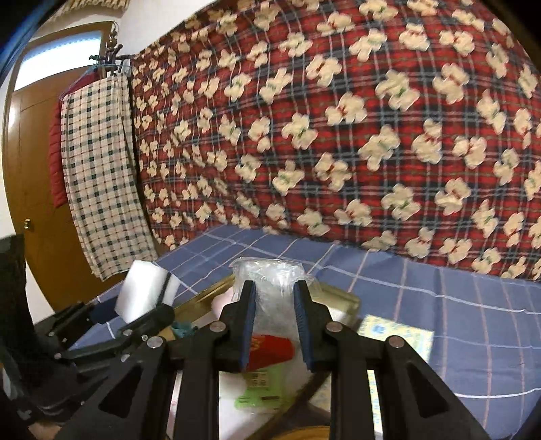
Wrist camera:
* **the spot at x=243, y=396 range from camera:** 6 inches
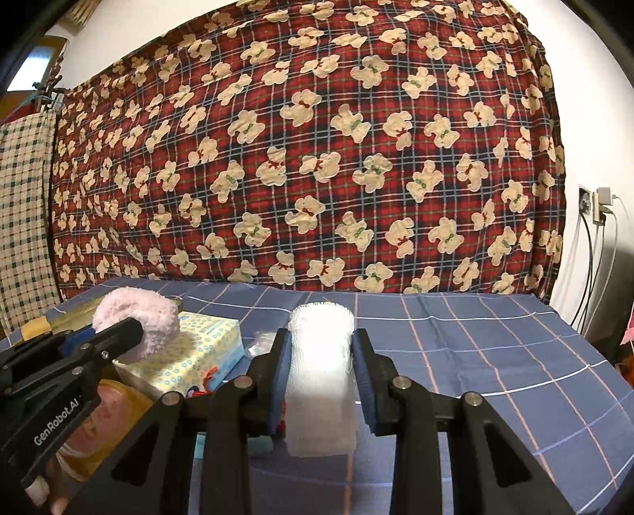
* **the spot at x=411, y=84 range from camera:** 14 inches
